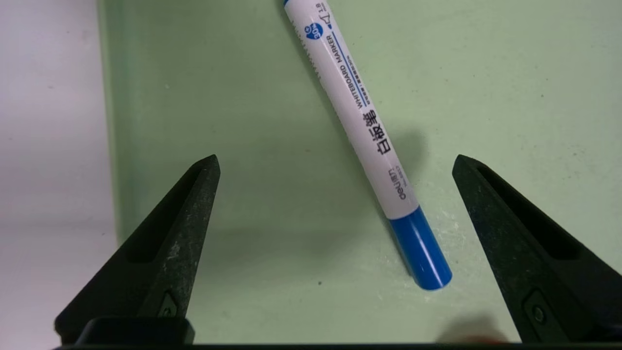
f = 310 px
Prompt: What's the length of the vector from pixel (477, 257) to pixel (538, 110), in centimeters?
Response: around 7.8 cm

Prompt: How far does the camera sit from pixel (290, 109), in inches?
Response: around 5.6 in

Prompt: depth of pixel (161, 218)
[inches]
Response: around 3.4 in

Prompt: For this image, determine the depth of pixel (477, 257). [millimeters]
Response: around 158 mm

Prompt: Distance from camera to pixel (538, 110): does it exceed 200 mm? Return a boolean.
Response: false

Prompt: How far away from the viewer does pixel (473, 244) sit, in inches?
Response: around 6.2 in

